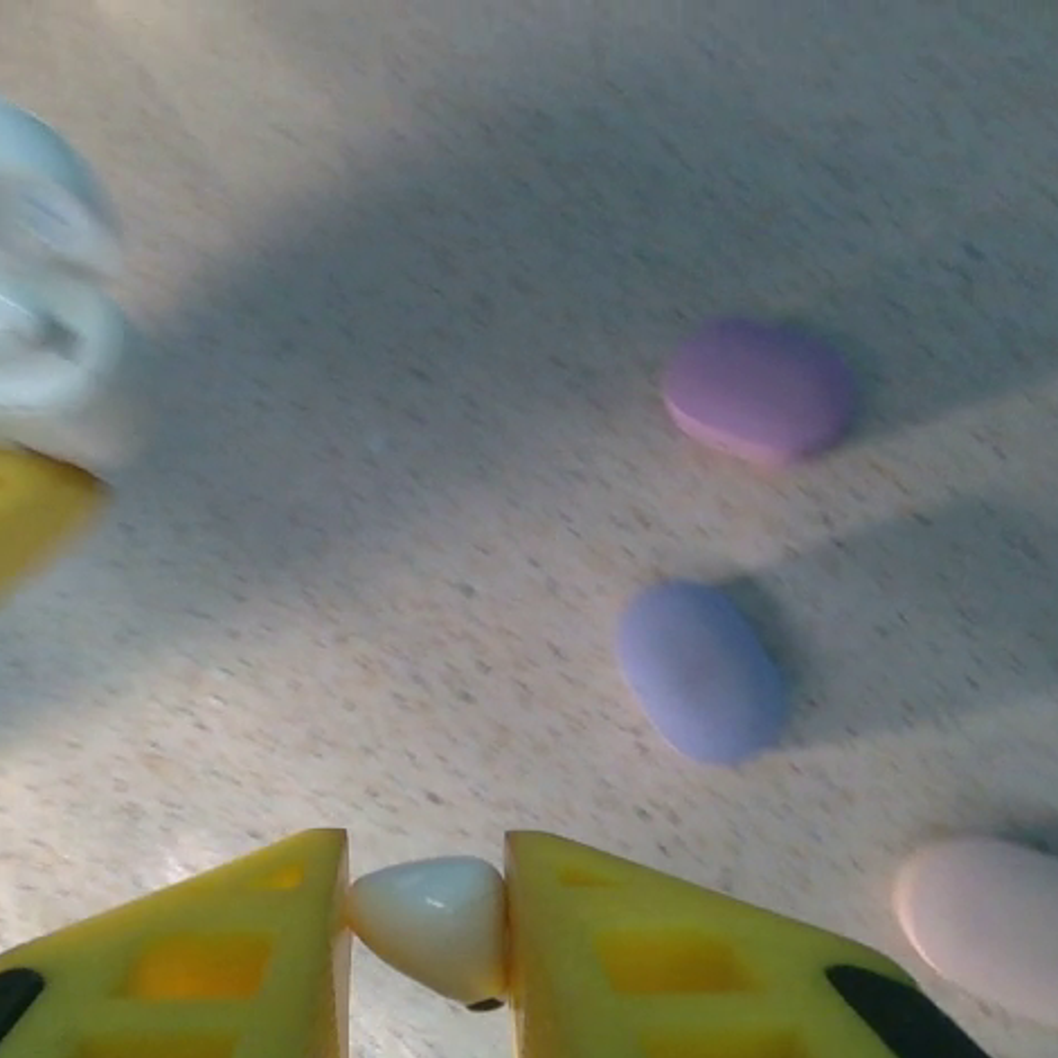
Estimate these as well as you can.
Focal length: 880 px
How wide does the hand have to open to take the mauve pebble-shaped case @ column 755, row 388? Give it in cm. Close to 6.0 cm.
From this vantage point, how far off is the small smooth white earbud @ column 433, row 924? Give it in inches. Roughly 3.3 in from the viewpoint.
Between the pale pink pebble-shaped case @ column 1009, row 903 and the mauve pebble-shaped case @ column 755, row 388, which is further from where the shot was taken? The mauve pebble-shaped case is deeper.
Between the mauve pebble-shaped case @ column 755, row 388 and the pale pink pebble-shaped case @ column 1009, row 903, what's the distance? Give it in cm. Somewhere around 16.0 cm.
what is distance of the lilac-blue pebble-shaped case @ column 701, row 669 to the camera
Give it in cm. The depth is 26.4 cm.
